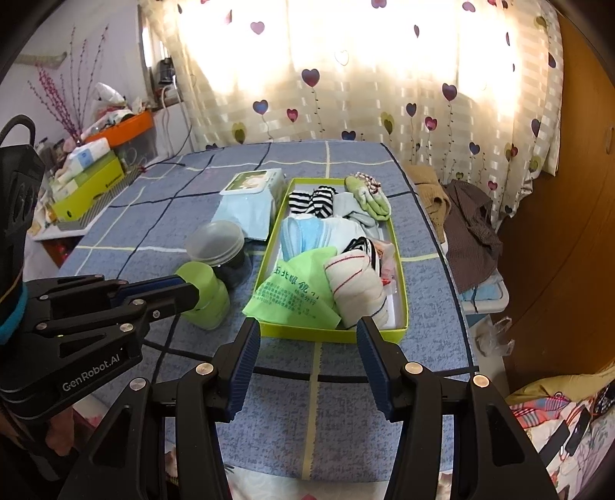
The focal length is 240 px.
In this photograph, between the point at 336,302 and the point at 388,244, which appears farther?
the point at 388,244

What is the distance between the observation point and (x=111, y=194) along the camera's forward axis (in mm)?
534

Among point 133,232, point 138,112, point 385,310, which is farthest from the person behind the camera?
point 138,112

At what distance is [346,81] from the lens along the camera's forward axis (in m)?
0.539

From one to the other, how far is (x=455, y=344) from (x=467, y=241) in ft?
1.854

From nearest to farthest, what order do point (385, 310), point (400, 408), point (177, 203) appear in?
point (400, 408), point (385, 310), point (177, 203)

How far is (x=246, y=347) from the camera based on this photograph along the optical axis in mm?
95

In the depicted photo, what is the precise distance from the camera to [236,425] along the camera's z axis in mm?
168

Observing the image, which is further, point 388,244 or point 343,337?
point 388,244

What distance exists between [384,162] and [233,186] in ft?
1.211

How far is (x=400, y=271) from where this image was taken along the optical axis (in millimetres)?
244

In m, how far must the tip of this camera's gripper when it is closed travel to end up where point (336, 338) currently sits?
0.097

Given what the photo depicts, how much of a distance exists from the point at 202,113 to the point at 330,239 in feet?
2.228

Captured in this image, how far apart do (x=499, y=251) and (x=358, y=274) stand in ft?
2.665

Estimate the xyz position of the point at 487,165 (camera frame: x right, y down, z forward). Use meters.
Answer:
(0.677, -0.359, 0.636)

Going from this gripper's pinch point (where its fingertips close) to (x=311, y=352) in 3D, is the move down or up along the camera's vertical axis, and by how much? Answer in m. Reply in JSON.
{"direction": "down", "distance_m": 0.053}

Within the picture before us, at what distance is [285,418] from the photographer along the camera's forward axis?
175 mm

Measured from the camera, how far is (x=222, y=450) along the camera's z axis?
0.486ft

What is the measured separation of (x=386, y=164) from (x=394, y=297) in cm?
38.0

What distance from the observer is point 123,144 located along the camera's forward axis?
0.593m

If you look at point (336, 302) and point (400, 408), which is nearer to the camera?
point (400, 408)

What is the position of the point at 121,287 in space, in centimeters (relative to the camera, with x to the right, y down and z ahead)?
(-12.0, 1.7, 11.8)

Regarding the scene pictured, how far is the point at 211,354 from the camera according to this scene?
22.1 centimetres

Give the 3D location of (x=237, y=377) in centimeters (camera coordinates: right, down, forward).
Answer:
(-2.6, 4.3, 7.8)

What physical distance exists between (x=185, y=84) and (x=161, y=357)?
0.746 meters

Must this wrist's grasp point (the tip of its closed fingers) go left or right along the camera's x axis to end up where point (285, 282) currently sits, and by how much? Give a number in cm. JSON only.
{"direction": "left", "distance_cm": 2.2}

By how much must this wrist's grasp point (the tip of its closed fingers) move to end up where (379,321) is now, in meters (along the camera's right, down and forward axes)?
(0.065, 0.017, 0.072)
